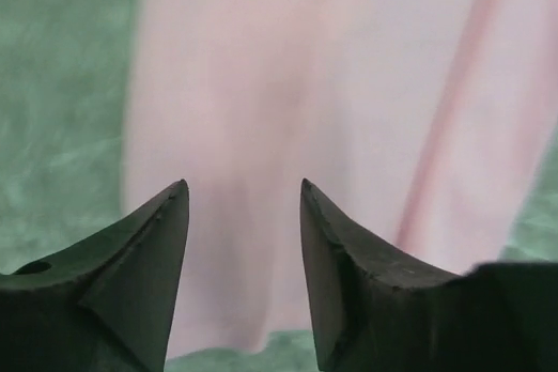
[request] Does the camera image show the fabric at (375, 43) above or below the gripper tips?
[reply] above
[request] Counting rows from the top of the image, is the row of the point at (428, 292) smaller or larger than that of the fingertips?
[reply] larger
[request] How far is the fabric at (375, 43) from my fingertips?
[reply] 0.122 m
